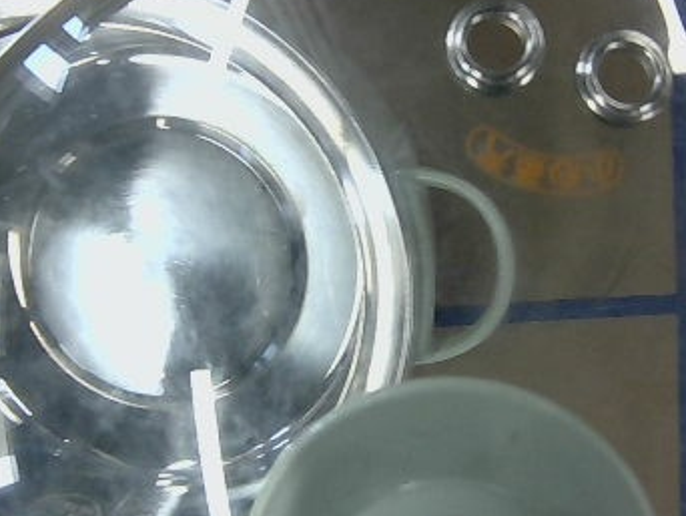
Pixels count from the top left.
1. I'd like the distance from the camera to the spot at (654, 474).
The spot at (654, 474) sits about 17.7 inches away.
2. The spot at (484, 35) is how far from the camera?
Maybe 14.9 inches.
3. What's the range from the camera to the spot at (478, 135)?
16.0 inches.
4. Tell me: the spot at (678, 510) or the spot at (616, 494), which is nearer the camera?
The nearer one is the spot at (616, 494).
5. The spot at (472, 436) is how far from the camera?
Roughly 6.0 inches.
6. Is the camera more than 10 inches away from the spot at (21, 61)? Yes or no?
No.
